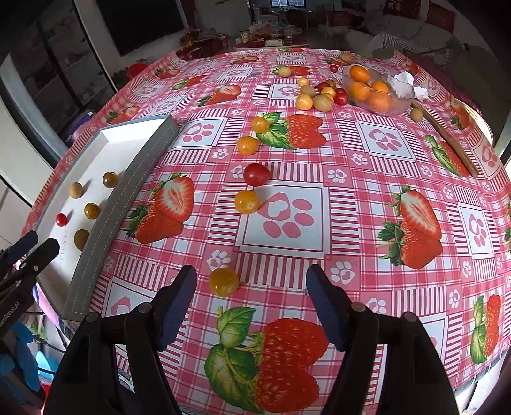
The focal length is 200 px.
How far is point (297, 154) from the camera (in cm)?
19.8
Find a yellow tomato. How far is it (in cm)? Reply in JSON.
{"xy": [224, 281], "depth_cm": 12.8}
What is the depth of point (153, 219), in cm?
18.6
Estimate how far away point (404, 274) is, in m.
0.12
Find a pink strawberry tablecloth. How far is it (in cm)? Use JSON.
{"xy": [351, 204], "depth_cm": 15.9}
